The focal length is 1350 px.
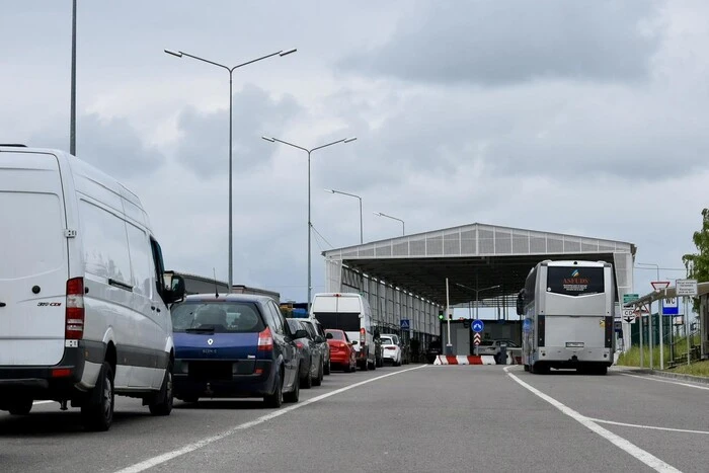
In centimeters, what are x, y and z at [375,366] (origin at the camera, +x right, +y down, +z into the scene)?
(81, 506, 5259)

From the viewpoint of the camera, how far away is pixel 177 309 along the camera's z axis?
18.3 meters

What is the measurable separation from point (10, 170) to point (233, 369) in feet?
19.3

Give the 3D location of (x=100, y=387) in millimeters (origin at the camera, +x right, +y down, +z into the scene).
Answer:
(-2429, 1445, 12891)

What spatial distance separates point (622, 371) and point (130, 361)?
3484 cm

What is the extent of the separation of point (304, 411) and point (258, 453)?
20.1ft

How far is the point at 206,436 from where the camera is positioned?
508 inches

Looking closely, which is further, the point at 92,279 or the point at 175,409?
the point at 175,409

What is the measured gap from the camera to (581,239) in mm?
64875

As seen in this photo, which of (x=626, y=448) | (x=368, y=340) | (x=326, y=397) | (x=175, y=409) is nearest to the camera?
(x=626, y=448)

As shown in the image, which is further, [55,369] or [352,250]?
[352,250]

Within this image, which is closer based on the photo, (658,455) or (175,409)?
(658,455)

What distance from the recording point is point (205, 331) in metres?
17.8

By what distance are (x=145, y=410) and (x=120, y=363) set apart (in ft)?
13.0

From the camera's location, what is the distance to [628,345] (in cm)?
6397

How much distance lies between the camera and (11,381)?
11984 mm

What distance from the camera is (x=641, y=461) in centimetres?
1052

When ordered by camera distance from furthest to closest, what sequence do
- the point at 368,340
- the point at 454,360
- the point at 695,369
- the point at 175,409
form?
the point at 454,360 > the point at 368,340 > the point at 695,369 > the point at 175,409

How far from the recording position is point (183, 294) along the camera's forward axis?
1620 centimetres

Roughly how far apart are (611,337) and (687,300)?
6511 millimetres

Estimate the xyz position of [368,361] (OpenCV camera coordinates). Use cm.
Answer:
(49, 449, 4856)

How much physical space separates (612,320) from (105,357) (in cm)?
2951

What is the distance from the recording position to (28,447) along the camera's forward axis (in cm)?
1144
